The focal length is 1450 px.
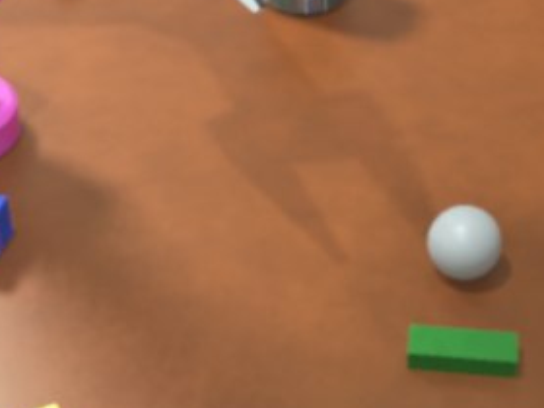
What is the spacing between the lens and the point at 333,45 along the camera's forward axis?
136.9cm

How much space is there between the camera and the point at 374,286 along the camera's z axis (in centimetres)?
111.6

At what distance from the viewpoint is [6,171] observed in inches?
48.35

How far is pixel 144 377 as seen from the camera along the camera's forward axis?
1.047 meters
